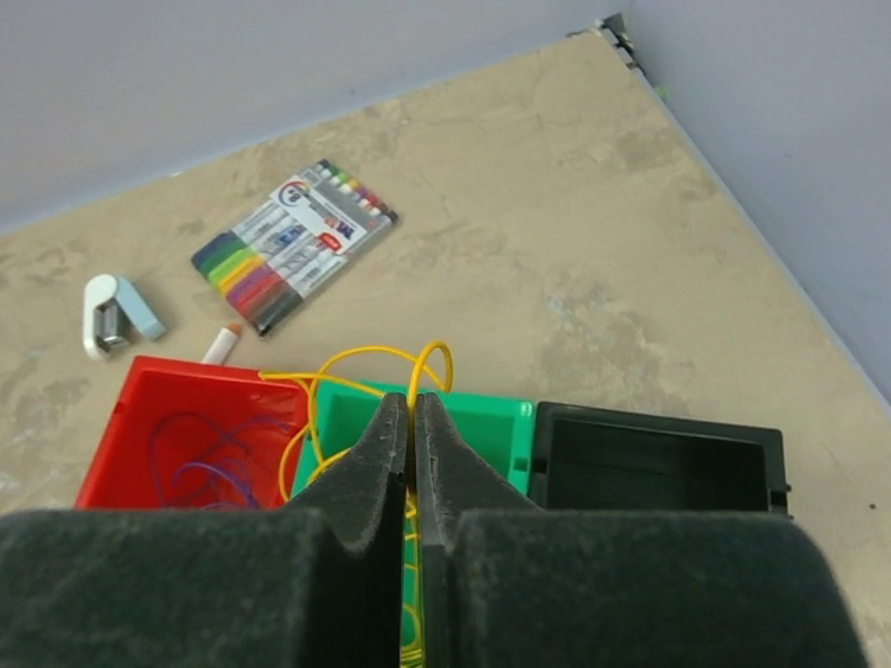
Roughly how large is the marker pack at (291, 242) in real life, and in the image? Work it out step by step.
True size ~ 14.0 cm
Opposite edges: (226, 298), (360, 185)
Apparent size = sqrt((360 - 226)**2 + (298 - 185)**2) = 175 px
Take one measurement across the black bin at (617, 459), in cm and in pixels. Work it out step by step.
True size ~ 11.9 cm
Opposite edges: (532, 454), (784, 475)
Apparent size = sqrt((784 - 532)**2 + (475 - 454)**2) = 253 px
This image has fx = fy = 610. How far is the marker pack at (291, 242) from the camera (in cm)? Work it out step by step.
Depth = focal length * true size / apparent size = 610 * 14.0 / 175 = 48.8 cm
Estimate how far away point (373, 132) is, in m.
0.529
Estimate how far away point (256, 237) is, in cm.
48.1
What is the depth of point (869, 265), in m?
0.387
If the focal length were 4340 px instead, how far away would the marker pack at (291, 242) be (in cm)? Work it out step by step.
Depth = focal length * true size / apparent size = 4340 * 14.0 / 175 = 347.2 cm
